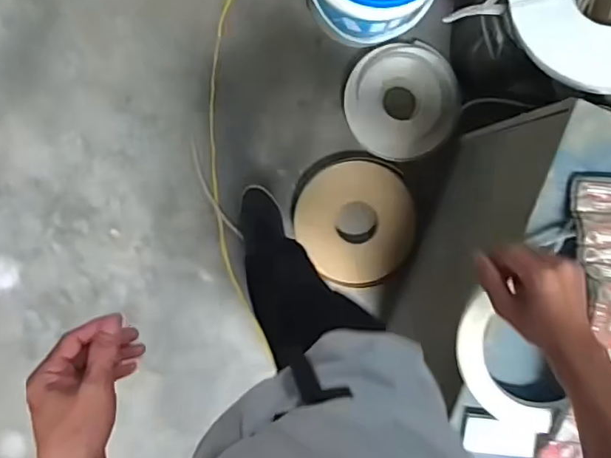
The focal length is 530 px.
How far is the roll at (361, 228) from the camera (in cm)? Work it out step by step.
Endpoints: (355, 152), (355, 288)
Actual size: about 34.6 cm
Size in pixels = 288 - 152 = 136 px
Depth = focal length * actual size / size in pixels = 530 * 34.6 / 136 = 134.8 cm
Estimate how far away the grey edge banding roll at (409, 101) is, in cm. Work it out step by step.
Endpoints: (401, 42), (401, 162)
Actual size: about 30.2 cm
Size in pixels = 162 - 42 = 120 px
Depth = focal length * actual size / size in pixels = 530 * 30.2 / 120 = 133.4 cm
